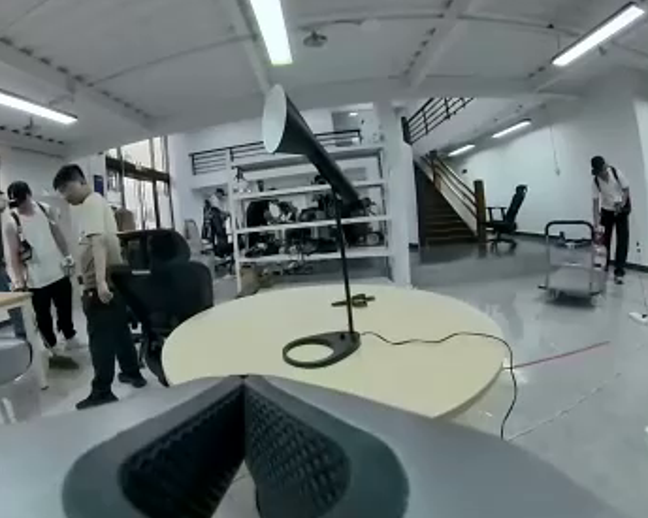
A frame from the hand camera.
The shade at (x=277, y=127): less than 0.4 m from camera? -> Nope
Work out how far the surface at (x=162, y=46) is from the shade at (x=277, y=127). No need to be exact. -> About 2.6 m
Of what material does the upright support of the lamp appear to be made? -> Black-coated metal
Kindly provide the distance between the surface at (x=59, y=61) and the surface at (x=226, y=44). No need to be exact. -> About 1.7 m
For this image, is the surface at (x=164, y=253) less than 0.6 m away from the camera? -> Nope
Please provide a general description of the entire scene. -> A black desk lamp stands on a round, pale table in a spacious indoor area with white walls and fluorescent ceiling lights. Two people stand on the left near a dark office chair, and another person stands on the right beside a cart. Shelves holding assorted equipment and a staircase are visible in the background.
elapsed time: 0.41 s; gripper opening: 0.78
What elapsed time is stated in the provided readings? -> The stated elapsed time is 0.41 s.
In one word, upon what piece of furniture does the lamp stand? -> Table
